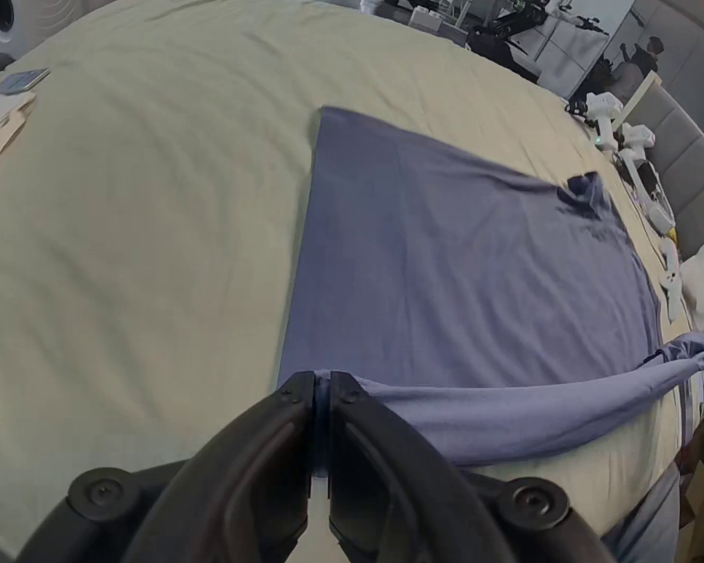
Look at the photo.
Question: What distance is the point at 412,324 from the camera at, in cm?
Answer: 23.4 cm

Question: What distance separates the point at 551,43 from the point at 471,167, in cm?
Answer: 351.6 cm

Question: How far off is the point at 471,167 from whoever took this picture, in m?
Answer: 0.358 m

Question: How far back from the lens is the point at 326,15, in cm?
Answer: 53.6 cm

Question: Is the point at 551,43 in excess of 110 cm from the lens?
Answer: yes

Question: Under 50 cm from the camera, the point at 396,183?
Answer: yes

